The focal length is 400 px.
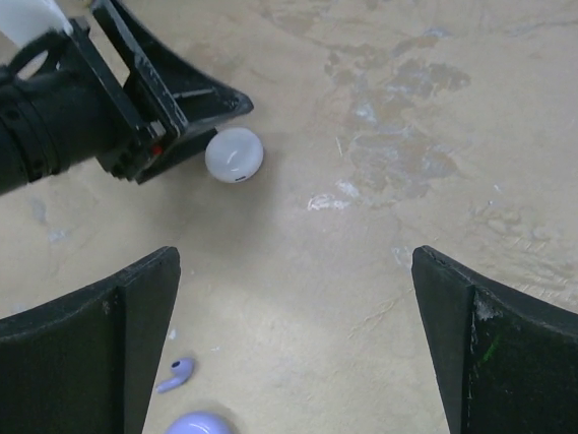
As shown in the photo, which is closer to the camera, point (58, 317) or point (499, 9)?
point (58, 317)

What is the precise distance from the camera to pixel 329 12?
0.39 meters

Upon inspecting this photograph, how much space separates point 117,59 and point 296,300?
33.9 cm

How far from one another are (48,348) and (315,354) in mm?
219

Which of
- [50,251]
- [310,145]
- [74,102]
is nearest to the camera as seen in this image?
[74,102]

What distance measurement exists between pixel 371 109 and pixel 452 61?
3.21 inches

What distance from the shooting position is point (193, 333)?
0.30 m

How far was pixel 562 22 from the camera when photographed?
1.061ft

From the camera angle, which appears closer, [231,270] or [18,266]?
[231,270]

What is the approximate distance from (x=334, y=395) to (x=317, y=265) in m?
0.09

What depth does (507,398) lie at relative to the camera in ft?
0.27

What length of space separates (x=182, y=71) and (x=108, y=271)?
0.18 m

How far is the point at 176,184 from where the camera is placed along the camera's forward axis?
1.164ft

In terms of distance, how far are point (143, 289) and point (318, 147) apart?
24.0 centimetres

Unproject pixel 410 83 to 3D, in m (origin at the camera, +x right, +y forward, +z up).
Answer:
(0.104, 0.336, 0.114)

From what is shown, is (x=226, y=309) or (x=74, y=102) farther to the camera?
(x=226, y=309)

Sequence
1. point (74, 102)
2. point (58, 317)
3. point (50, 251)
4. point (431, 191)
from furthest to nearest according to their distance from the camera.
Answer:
point (50, 251) → point (431, 191) → point (74, 102) → point (58, 317)

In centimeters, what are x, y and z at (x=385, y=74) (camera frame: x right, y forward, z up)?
(8.5, 34.6, 12.5)

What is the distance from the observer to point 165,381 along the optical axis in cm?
28.6

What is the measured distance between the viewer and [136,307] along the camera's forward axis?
0.366ft

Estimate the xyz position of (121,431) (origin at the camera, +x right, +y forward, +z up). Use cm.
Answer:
(-4.3, 10.3, -5.5)

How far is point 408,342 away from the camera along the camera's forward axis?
0.26 m

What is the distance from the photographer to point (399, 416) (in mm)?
245
